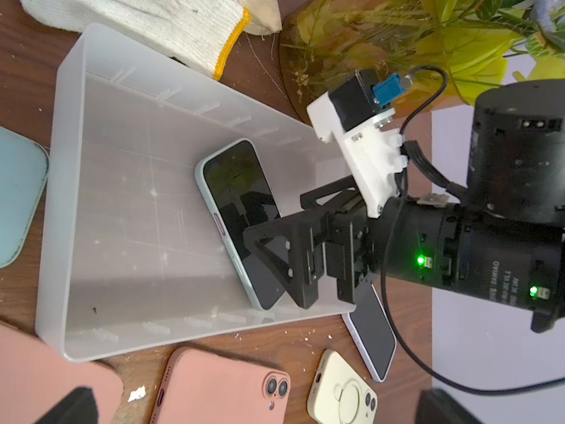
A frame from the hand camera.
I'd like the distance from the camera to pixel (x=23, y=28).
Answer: 19.4cm
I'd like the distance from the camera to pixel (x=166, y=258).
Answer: 26.8cm
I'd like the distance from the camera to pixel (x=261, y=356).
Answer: 34.8cm
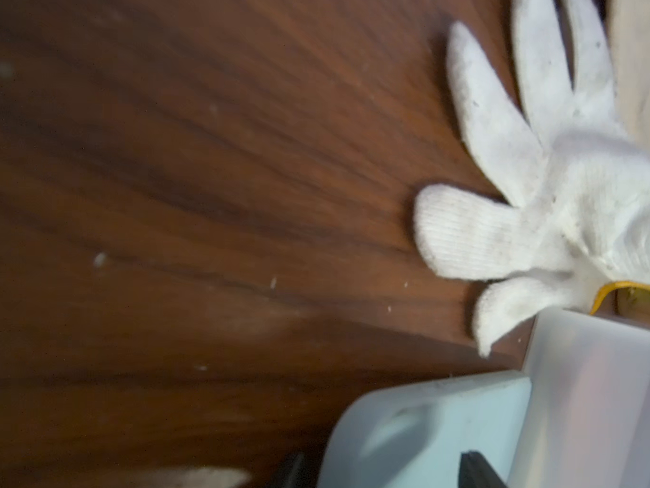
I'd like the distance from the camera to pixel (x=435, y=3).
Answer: 9.9cm
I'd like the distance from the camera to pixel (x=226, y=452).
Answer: 8.2cm
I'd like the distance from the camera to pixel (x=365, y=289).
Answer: 9.9cm
